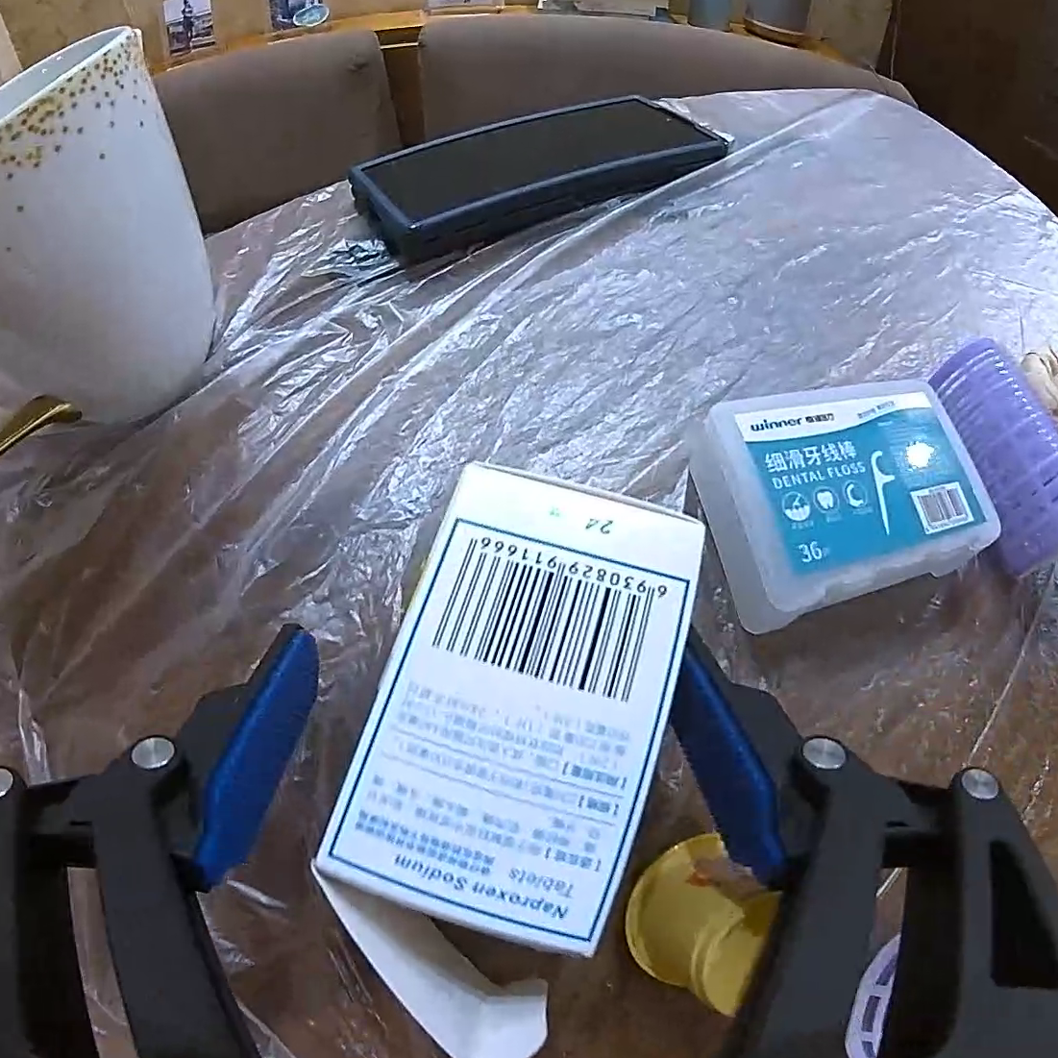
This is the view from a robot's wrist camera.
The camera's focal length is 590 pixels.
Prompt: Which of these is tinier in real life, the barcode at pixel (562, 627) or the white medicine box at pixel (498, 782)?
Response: the barcode

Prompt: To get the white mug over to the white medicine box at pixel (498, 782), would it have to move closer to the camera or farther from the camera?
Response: closer

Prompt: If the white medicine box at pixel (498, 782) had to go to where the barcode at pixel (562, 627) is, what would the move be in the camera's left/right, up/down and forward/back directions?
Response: right: 0.8 cm; up: 1.7 cm; forward: 1.0 cm

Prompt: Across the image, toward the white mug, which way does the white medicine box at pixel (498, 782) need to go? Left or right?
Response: left

